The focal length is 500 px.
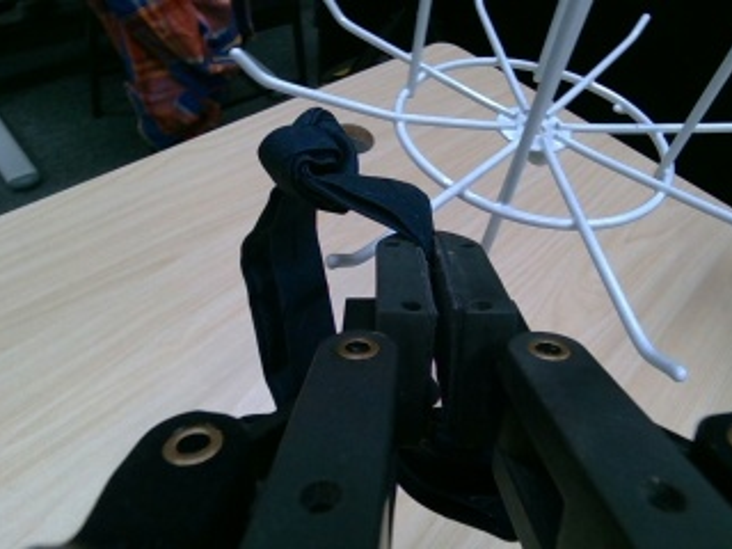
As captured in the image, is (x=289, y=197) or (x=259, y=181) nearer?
(x=289, y=197)

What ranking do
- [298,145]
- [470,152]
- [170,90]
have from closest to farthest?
1. [298,145]
2. [470,152]
3. [170,90]

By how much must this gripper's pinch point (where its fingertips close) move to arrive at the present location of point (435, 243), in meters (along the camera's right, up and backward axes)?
(0.001, 0.009, -0.009)

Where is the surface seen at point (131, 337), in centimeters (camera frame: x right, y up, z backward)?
(-15.5, -4.2, -33.6)

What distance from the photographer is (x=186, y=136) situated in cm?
105.5

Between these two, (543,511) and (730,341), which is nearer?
(543,511)

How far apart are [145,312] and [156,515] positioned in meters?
0.323

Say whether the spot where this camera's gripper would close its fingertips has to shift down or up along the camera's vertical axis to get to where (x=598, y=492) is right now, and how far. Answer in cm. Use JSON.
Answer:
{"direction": "down", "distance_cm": 2.1}

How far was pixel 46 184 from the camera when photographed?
1.264m

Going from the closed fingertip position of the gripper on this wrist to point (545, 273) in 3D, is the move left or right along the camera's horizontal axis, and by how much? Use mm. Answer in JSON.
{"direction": "right", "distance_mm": 134}

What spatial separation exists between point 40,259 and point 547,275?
15.27 inches

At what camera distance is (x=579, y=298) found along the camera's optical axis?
0.395 m

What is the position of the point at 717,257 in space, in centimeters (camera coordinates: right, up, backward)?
(32.9, 1.6, -44.5)

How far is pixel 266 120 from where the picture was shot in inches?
19.65

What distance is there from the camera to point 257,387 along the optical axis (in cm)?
32.3

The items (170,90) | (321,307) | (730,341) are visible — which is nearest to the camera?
(321,307)

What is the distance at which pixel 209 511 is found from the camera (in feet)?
0.175

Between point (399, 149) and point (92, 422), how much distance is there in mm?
344

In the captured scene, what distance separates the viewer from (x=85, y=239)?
38.3 centimetres

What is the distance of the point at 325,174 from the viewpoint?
0.118 m

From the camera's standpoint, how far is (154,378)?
320mm

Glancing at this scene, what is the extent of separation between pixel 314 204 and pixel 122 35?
38.84 inches

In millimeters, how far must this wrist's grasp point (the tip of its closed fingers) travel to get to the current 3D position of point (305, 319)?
41

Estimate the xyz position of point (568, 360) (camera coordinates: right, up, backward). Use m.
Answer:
(0.030, -0.013, -0.073)

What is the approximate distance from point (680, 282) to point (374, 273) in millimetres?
271

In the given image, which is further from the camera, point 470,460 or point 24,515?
point 24,515

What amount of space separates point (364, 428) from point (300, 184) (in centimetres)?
7.0
